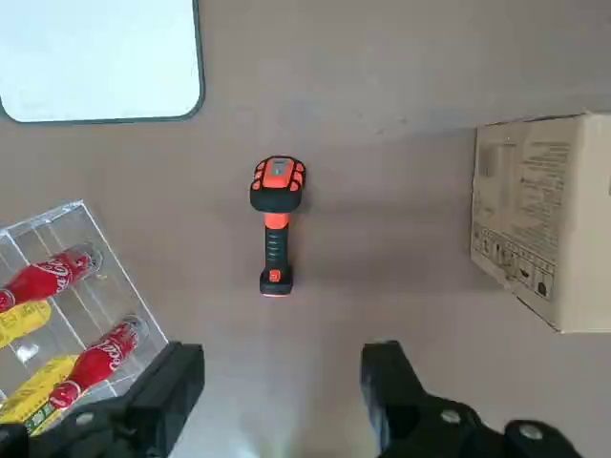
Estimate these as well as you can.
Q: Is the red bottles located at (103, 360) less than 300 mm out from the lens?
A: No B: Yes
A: A
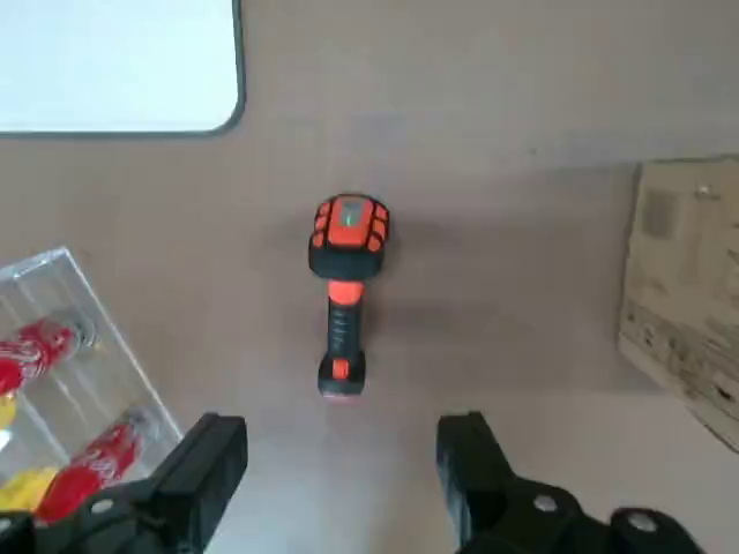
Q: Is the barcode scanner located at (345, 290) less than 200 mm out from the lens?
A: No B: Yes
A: A
